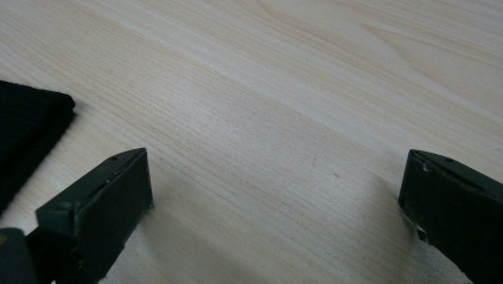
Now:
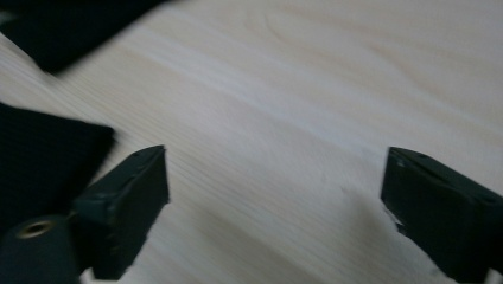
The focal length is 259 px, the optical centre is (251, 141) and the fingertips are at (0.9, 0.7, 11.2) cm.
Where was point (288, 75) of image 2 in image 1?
[277, 50]
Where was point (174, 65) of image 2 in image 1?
[148, 33]
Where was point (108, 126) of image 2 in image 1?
[65, 94]
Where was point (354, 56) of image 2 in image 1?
[347, 34]
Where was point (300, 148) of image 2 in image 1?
[289, 128]
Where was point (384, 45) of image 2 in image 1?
[379, 25]
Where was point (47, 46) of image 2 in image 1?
out of view
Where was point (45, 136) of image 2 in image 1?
out of view
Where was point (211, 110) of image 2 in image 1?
[190, 84]
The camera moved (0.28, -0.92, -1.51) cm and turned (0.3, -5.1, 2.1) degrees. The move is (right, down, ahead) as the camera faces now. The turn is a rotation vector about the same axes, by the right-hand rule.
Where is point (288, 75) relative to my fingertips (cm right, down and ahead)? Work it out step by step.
Same point in image 1: (277, 50)
Lens distortion: small
Corrected for the turn = (277, 50) rotated by (-0.3, 5.1, -2.1) degrees = (297, 49)
Disparity in y = 49 − 75 = -26 px
Pixels from centre = 49 − 141 = -92 px
Depth = (focal length × move down − pixels from centre × move ahead) / disparity = (259 × (-0.92) − (-92) × (-1.51)) / (-26) = (-238.28 − 138.92) / (-26) = -377.2 / (-26) = 14.5 cm
Right of the camera = (x − centre x) × depth / focal length = (288 − 251) × 14.5 / 259 = 2.1 cm
Down from the camera = (y − centre y) × depth / focal length = (75 − 141) × 14.5 / 259 = -3.7 cm
From the fingertips = (right, down, depth) − fingertips = (2.1, -3.7, 14.5) − (0.9, 0.7, 11.2) = (1.2, -4.4, 3.3) cm
Between the fingers? no
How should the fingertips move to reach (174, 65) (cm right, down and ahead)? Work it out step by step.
Same point in image 1: (148, 33)
Lens distortion: small
Corrected for the turn = (148, 33) rotated by (-0.3, 5.1, -2.1) degrees = (170, 41)
Disparity in y = 41 − 65 = -24 px
Pixels from centre = 41 − 141 = -100 px
Depth = (focal length × move down − pixels from centre × move ahead) / disparity = (259 × (-0.92) − (-100) × (-1.51)) / (-24) = (-238.28 − 151) / (-24) = -389.28 / (-24) = 16.2 cm
Right of the camera = (x − centre x) × depth / focal length = (174 − 251) × 16.2 / 259 = -4.8 cm
Down from the camera = (y − centre y) × depth / focal length = (65 − 141) × 16.2 / 259 = -4.8 cm
From the fingertips = (right, down, depth) − fingertips = (-4.8, -4.8, 16.2) − (0.9, 0.7, 11.2) = (-5.7, -5.5, 5.0) cm
Between the fingers? no
